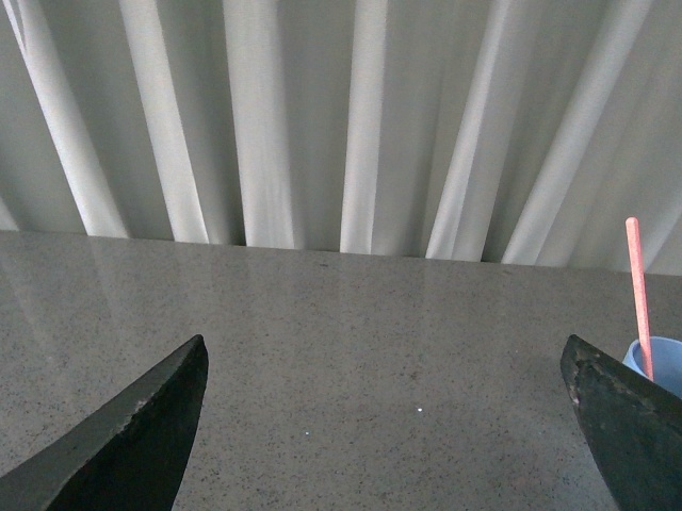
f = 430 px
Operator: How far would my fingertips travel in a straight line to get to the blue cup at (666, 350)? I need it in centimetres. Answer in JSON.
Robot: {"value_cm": 39.3}
